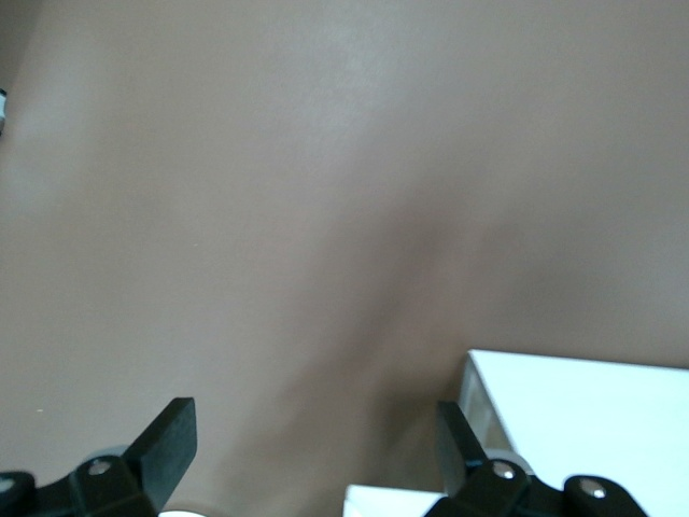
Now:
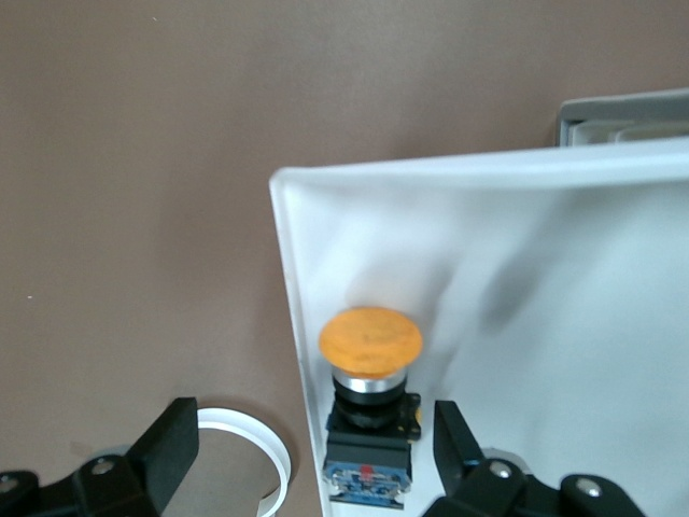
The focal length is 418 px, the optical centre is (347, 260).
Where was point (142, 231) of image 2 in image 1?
[155, 379]
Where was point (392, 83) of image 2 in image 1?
[363, 317]
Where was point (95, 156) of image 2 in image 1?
[128, 323]
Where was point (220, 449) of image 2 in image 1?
out of view
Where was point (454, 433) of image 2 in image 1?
on the gripper
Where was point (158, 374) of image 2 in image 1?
hidden
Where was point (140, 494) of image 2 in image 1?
on the gripper
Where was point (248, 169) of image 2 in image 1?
[248, 352]
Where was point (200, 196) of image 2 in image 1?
[208, 363]
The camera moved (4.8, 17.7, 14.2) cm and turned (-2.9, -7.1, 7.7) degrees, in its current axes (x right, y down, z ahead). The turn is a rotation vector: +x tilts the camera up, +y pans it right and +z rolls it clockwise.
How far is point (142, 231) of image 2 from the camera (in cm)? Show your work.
Same point in image 1: (155, 379)
Lens distortion: small
With the camera's turn undone = (155, 379) rotated by (2.9, 7.1, -7.7) degrees = (232, 372)
Parallax in y = 372 − 231 = 141 px
Pixels from centre = 372 − 260 = 112 px
Depth = (focal length × move down − pixels from centre × move ahead) / parallax = (418 × 17.7 − 112 × 14.2) / 141 = (7398.6 − 1590.4) / 141 = 5808.2 / 141 = 41.2 cm
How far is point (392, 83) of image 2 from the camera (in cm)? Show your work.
Same point in image 1: (363, 317)
Lens distortion: small
With the camera's turn undone = (363, 317) rotated by (2.9, 7.1, -7.7) degrees = (421, 290)
Parallax in y = 290 − 83 = 207 px
Pixels from centre = 290 − 260 = 30 px
Depth = (focal length × move down − pixels from centre × move ahead) / parallax = (418 × 17.7 − 30 × 14.2) / 207 = (7398.6 − 426) / 207 = 6972.6 / 207 = 33.7 cm
